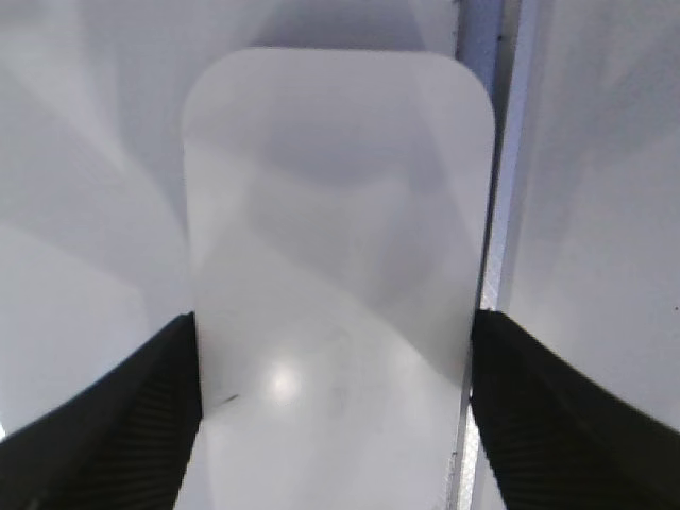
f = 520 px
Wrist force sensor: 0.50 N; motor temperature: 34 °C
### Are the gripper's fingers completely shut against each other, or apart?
Apart

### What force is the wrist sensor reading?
0.50 N

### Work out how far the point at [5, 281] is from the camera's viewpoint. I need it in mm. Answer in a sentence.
Looking through the camera, the point at [5, 281] is about 142 millimeters away.

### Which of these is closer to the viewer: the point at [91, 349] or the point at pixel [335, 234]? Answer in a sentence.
Between the point at [91, 349] and the point at pixel [335, 234], the one closer to the camera is the point at pixel [335, 234].

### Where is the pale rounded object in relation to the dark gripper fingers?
The pale rounded object is between the two dark gripper fingers.

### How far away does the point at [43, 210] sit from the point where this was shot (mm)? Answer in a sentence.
The point at [43, 210] lies at roughly 136 millimeters from the camera.

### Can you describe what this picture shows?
A pale, smooth object with rounded corners sits between two dark gripper fingers, in front of a light grey surface with a strip or seam running along it.

